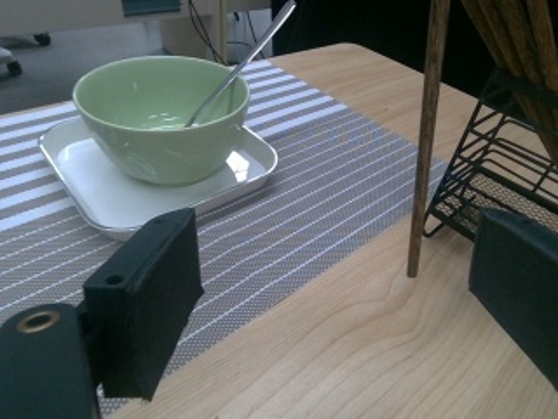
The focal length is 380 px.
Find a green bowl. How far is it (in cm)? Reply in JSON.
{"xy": [138, 96], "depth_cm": 30.9}
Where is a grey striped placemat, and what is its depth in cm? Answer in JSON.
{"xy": [16, 250], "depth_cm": 23.6}
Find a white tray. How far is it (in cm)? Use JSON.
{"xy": [119, 201], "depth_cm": 27.5}
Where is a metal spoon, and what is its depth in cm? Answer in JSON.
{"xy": [217, 93], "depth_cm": 30.4}
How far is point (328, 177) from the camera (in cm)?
32.9
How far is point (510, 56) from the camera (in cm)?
18.7
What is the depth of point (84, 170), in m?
0.294
